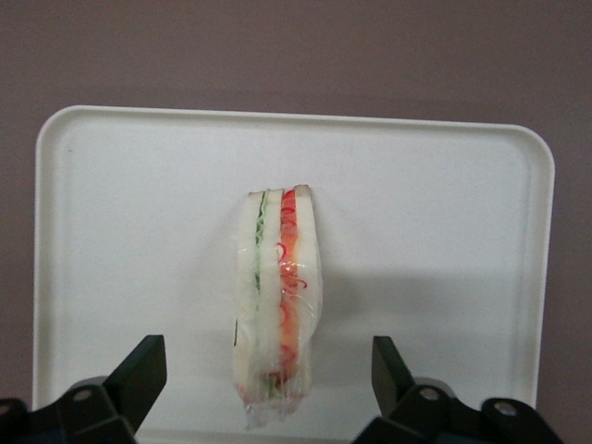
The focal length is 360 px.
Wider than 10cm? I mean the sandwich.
no
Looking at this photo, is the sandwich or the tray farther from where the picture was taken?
the tray
